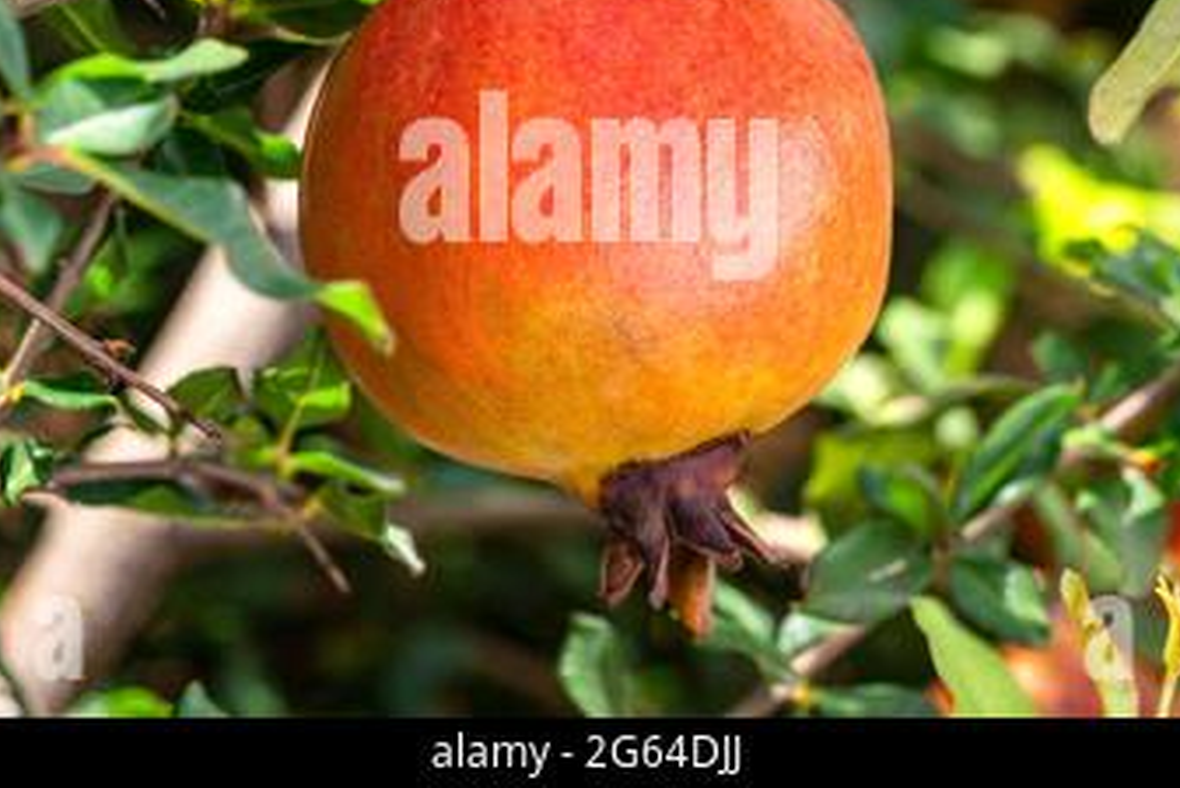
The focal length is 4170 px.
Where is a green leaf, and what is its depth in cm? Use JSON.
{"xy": [232, 236], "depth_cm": 48.2}
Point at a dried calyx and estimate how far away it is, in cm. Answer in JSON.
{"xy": [677, 530], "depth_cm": 57.7}
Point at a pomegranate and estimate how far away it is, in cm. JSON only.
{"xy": [604, 204], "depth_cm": 54.2}
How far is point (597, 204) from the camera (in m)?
0.542
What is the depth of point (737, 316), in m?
0.547
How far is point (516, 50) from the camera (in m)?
0.549
